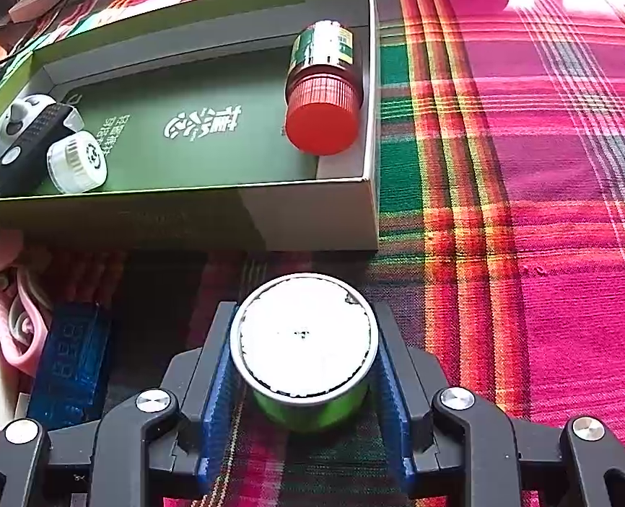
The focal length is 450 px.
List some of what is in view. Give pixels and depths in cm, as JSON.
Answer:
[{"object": "red-capped bottle", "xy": [322, 89], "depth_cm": 15.3}, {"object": "shallow green cardboard box", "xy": [156, 218], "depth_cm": 14.5}, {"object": "pale silver lid", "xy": [302, 356], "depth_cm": 9.9}]

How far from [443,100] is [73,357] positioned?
179 mm

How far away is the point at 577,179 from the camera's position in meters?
0.145

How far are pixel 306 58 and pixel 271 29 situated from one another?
0.082 meters

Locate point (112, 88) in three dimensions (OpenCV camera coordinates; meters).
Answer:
(-0.127, -0.103, 0.247)

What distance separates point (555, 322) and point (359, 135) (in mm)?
100

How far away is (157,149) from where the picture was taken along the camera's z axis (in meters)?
0.200

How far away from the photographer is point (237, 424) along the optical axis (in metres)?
0.124

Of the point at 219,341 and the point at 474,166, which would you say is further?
the point at 474,166

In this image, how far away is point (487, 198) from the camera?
0.149 metres

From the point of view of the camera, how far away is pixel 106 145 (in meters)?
0.212

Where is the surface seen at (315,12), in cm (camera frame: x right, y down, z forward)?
(0.2, -13.0, 21.6)

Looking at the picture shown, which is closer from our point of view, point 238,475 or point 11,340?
point 238,475

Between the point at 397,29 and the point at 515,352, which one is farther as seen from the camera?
the point at 397,29

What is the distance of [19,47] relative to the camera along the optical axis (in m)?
0.359

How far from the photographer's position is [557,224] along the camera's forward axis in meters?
0.137

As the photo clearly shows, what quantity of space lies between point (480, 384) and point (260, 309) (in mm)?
65

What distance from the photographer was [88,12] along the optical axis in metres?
0.371
